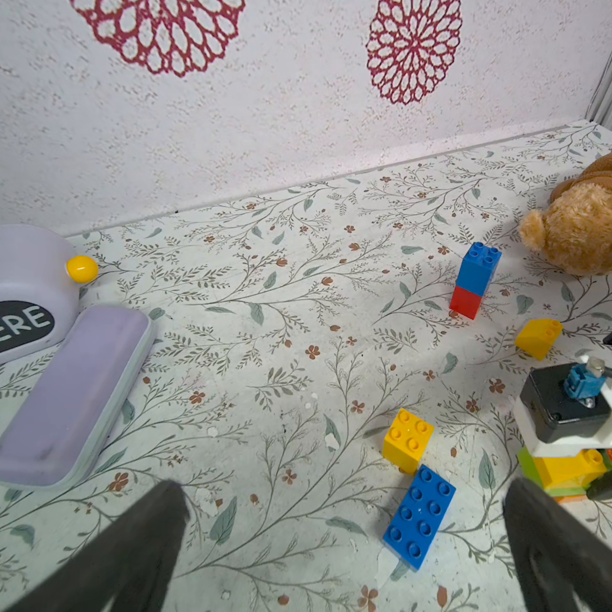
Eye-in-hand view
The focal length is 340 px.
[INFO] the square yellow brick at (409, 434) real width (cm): 3
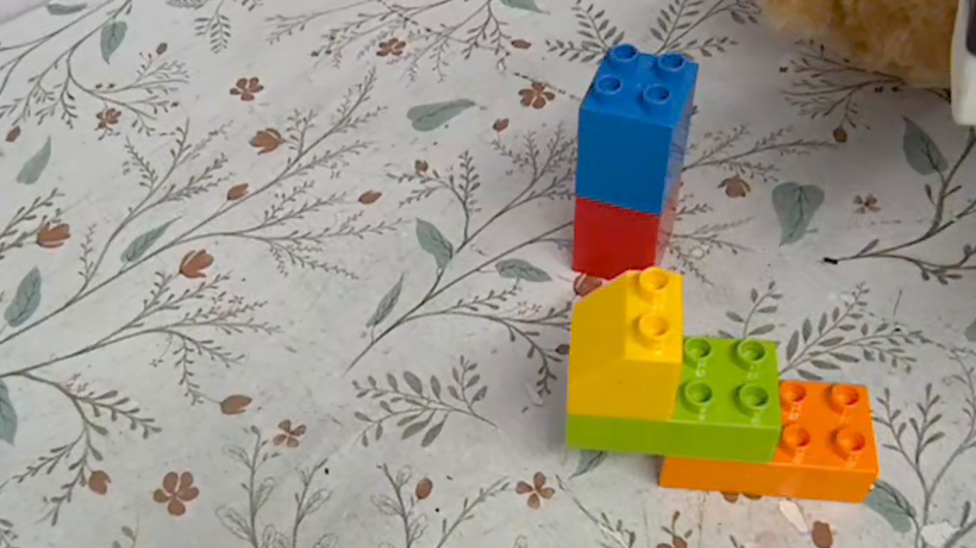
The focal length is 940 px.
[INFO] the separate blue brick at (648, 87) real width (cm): 3
